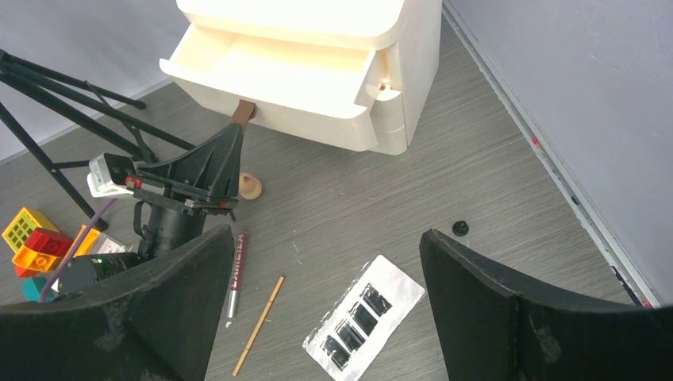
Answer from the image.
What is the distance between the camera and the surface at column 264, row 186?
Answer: I'd say 579 mm.
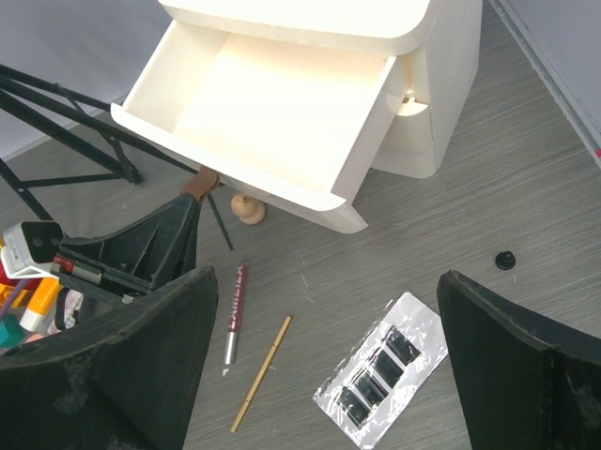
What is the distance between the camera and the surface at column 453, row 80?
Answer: I'd say 425 mm.
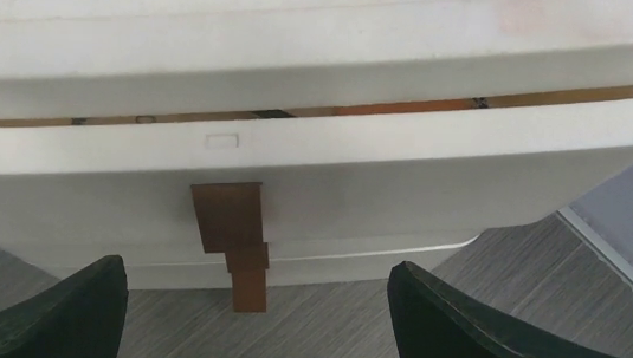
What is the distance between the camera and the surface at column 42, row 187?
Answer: I'd say 133 mm.
